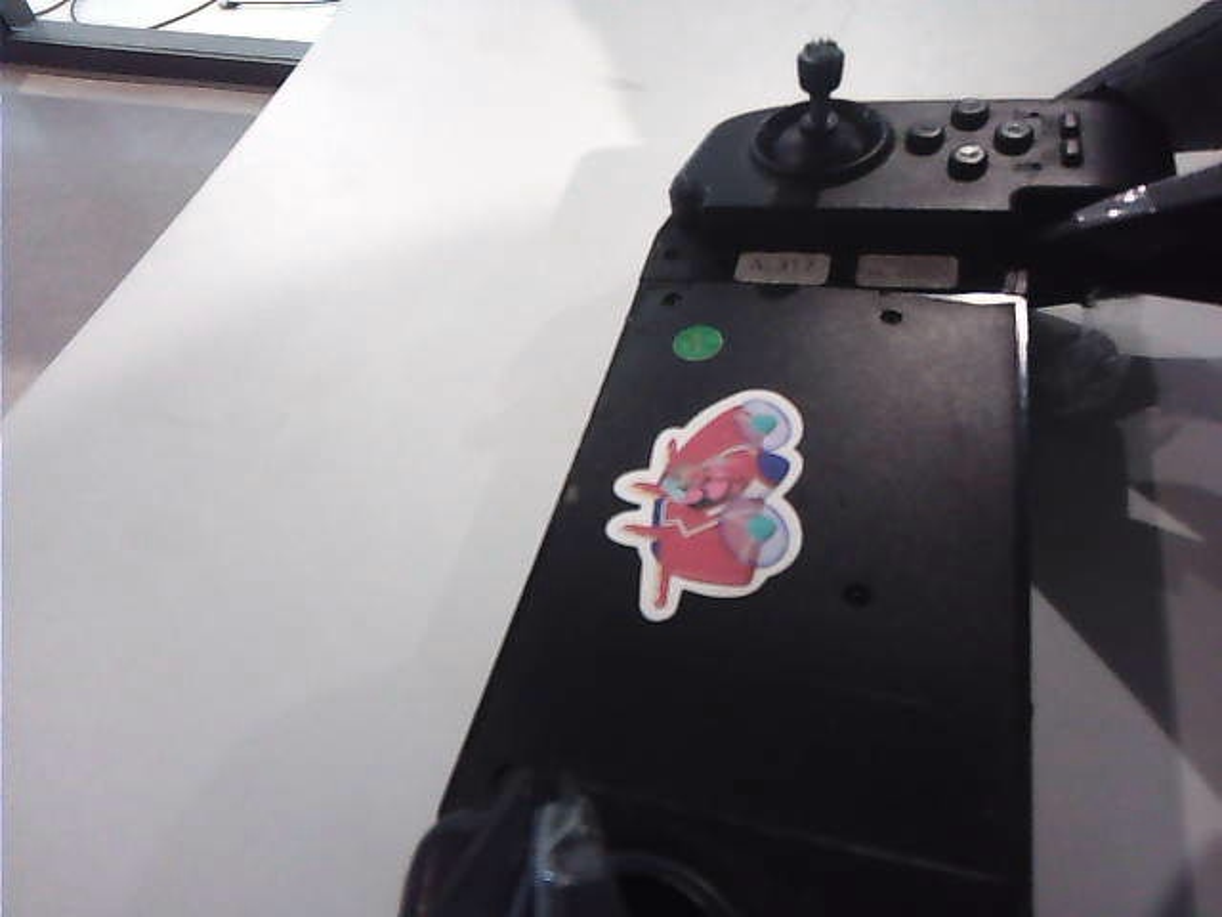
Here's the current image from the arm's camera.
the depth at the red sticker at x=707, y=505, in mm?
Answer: I'd say 152 mm.
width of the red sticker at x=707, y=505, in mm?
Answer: The red sticker at x=707, y=505: about 35 mm.
